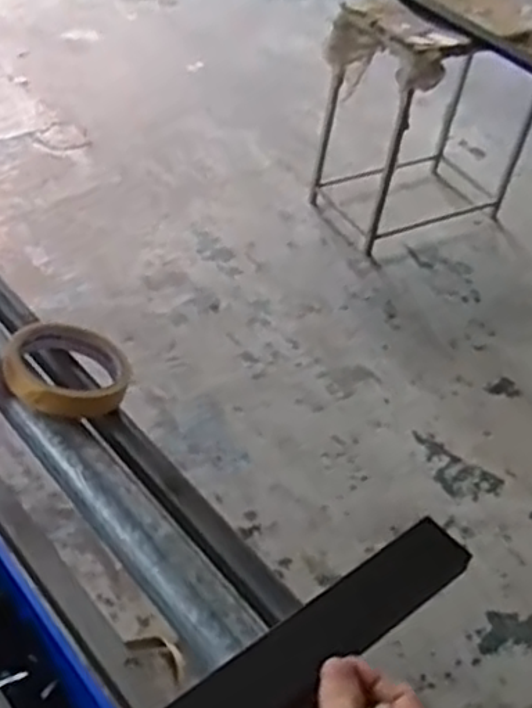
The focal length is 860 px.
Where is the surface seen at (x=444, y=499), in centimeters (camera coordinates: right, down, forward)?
(38.5, 31.7, 190.3)

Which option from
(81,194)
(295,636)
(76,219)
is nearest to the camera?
(295,636)

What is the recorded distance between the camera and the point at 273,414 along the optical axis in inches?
78.60

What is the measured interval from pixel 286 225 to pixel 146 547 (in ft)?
6.88

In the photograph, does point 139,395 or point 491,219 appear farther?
point 491,219

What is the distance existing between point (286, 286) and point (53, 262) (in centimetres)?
64.2

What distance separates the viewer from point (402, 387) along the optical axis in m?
2.12

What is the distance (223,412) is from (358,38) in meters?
1.09

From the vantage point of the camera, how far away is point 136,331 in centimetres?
217.8

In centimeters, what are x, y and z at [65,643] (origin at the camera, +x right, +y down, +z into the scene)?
(-33.1, 47.8, 138.6)

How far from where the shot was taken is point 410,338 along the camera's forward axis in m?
2.29

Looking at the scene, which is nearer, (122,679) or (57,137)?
(122,679)

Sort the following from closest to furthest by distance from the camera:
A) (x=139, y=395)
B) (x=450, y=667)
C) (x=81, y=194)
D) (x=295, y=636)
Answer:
(x=295, y=636)
(x=450, y=667)
(x=139, y=395)
(x=81, y=194)

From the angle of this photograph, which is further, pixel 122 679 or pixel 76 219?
pixel 76 219

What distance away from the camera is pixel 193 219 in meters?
2.54

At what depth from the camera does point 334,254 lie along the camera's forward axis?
2466mm

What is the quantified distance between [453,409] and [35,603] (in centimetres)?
111.7

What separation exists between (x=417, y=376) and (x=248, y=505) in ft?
2.05

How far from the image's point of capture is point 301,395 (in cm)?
205.7

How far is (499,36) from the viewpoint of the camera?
2.31 metres

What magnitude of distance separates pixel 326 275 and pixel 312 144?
0.60 meters

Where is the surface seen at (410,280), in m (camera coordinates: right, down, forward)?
(0.406, -0.208, 2.470)

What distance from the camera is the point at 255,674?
444 mm
